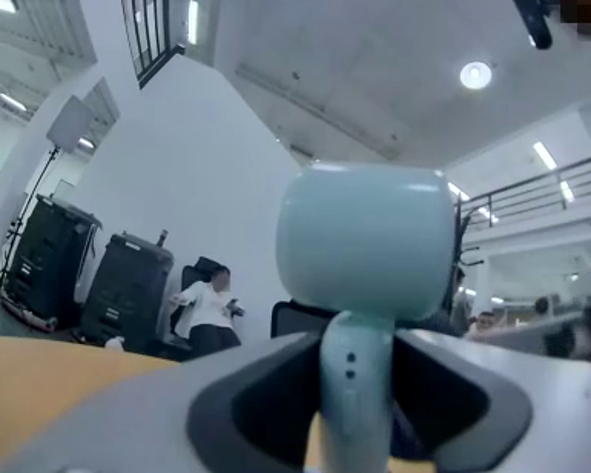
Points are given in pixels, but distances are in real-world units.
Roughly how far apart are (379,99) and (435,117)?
135.4cm

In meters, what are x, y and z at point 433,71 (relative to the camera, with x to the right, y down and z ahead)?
(2.547, -3.230, 3.310)

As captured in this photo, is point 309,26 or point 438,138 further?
point 438,138

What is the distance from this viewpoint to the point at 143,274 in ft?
5.748

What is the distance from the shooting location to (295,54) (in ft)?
14.269

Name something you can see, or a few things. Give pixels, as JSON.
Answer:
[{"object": "fan", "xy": [363, 246]}]

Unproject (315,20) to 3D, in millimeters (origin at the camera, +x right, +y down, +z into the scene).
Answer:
(184, -4163, 3444)

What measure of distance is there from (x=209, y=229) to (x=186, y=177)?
2.149 feet

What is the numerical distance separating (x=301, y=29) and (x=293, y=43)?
398 millimetres

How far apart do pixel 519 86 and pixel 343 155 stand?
4.989 meters

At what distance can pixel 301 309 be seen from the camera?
1.342 meters

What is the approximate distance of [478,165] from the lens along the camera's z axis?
4400 mm

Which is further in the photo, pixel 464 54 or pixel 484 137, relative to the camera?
pixel 484 137

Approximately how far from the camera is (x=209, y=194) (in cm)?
261.6

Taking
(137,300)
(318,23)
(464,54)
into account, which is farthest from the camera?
(318,23)

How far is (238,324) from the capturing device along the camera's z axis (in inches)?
98.50

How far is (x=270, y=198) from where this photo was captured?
2867mm

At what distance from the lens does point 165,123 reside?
254.3 centimetres
